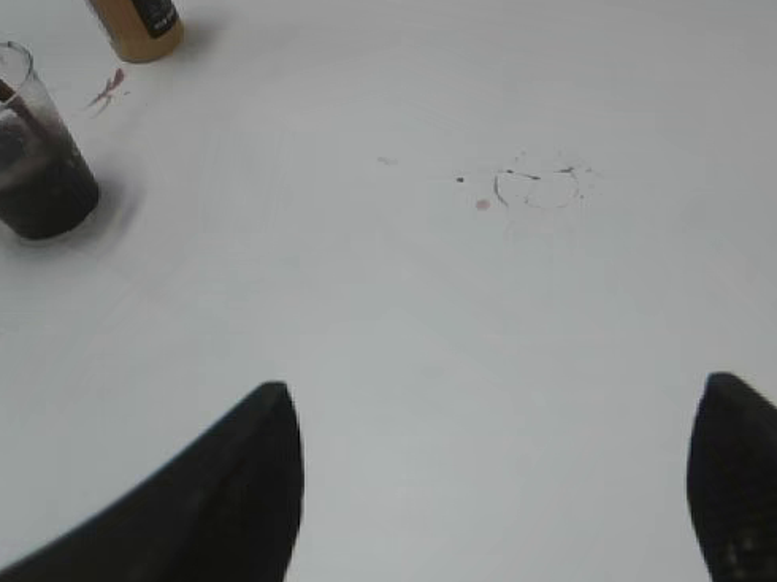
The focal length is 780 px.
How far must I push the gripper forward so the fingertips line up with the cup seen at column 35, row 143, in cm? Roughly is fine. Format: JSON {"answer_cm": 31}
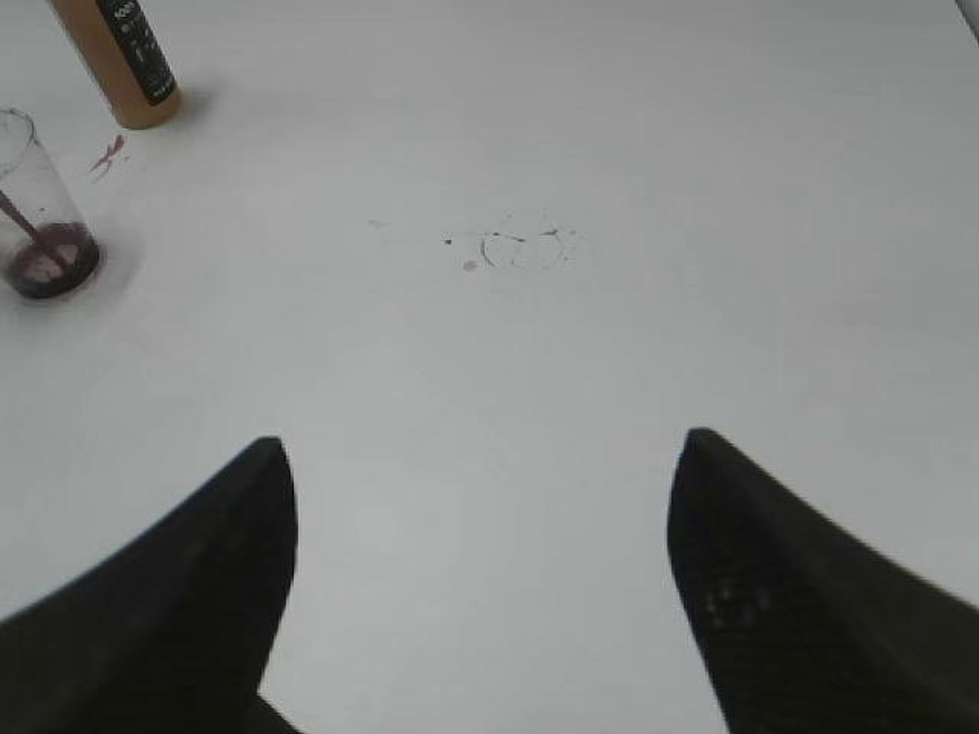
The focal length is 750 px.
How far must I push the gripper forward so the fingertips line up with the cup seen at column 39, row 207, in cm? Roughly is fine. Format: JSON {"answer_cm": 31}
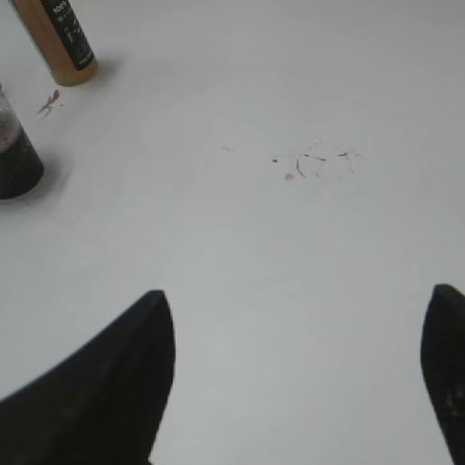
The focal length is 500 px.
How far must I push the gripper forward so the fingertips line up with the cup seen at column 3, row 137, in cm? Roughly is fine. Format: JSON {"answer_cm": 31}
